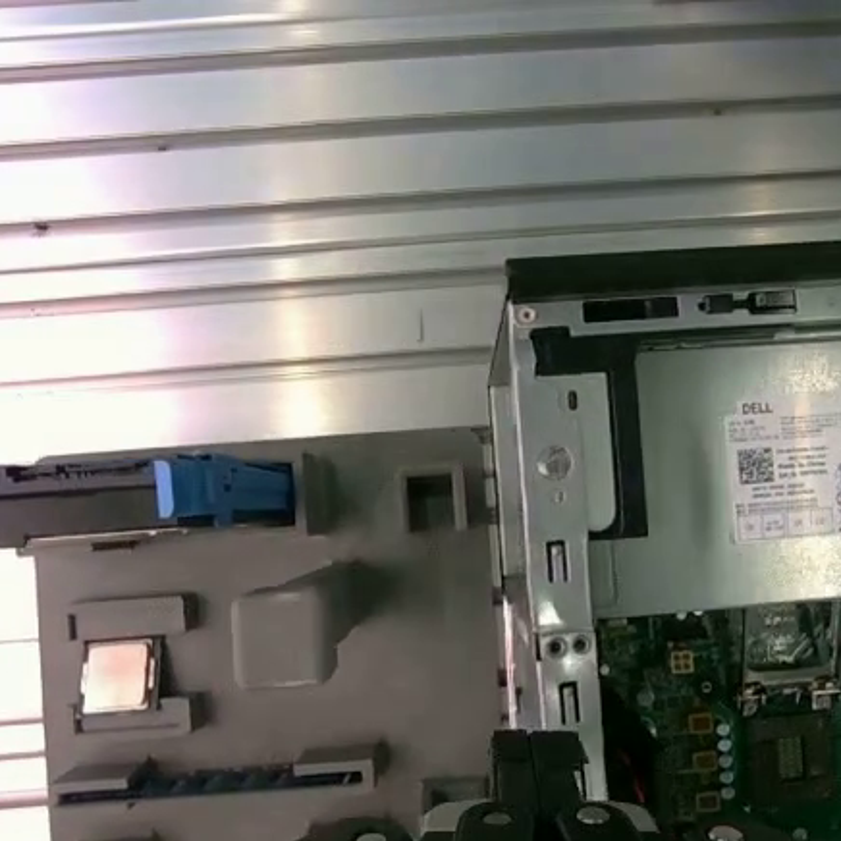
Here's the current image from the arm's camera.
### How wide do my fingers need to spread to hold the processor chip at pixel (120,666)?
Approximately 0.033 metres.

